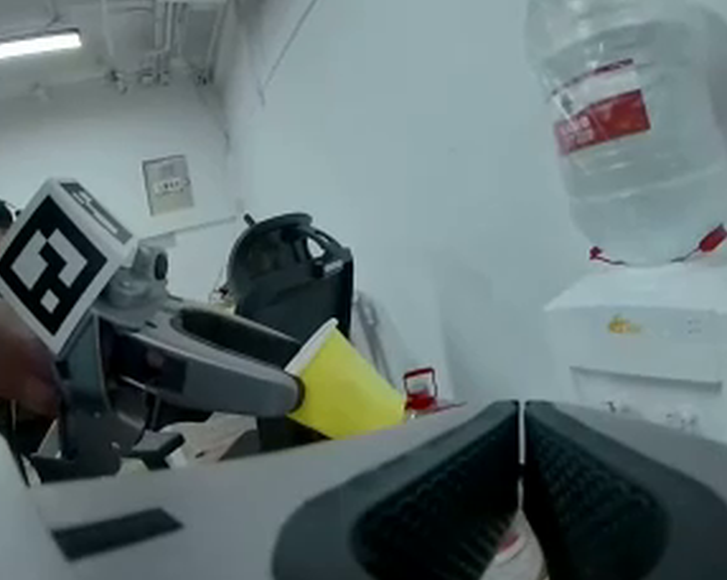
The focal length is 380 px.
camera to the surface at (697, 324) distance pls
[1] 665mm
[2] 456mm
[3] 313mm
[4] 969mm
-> 3
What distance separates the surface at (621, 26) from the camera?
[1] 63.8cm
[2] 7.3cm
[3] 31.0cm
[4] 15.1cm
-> 3
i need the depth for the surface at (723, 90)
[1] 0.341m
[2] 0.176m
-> 1
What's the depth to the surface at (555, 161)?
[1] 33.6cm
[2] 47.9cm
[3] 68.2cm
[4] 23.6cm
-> 3
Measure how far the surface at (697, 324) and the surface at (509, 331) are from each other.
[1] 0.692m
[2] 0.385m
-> 1
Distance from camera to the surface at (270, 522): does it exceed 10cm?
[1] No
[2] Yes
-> 1
